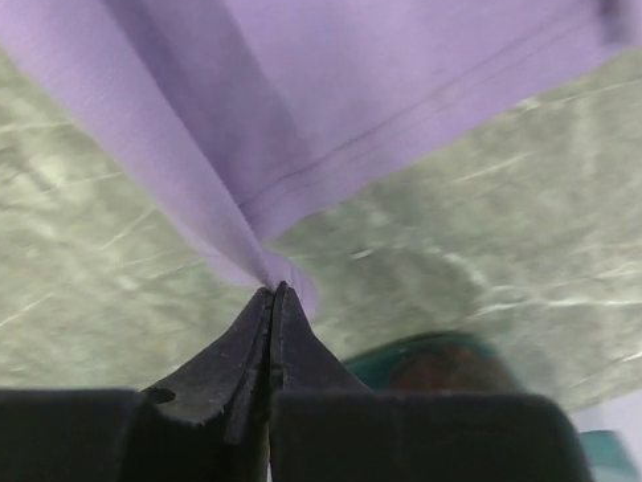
Quick one: depth of point column 372, row 374?
A. 26.5cm B. 88.8cm C. 14.5cm D. 48.5cm
=> A
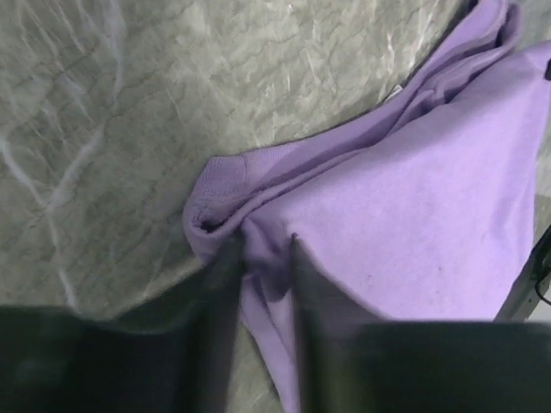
Quick one: depth of point column 325, row 59?
A. 8.0cm B. 16.7cm C. 3.8cm
=> B
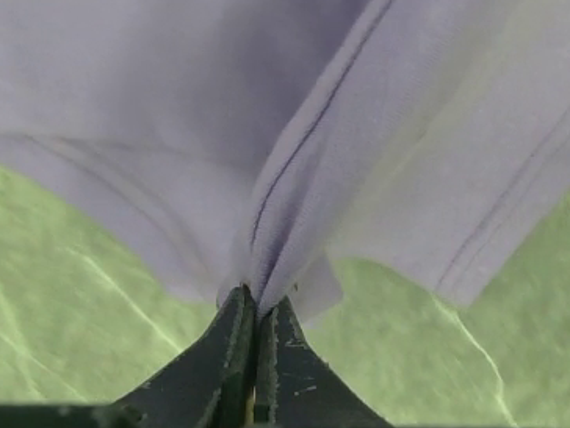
Quick one: depth of point column 224, row 24?
A. 20.6cm B. 7.6cm C. 12.5cm
=> A
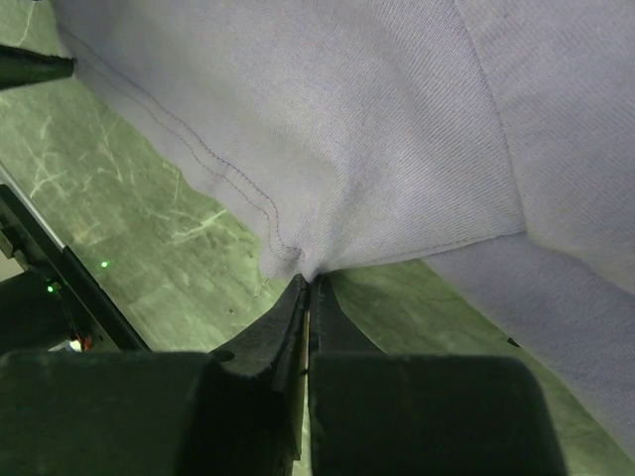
Quick one: depth of point column 260, row 122?
A. 3.3cm B. 26.5cm C. 6.6cm D. 13.2cm
=> D
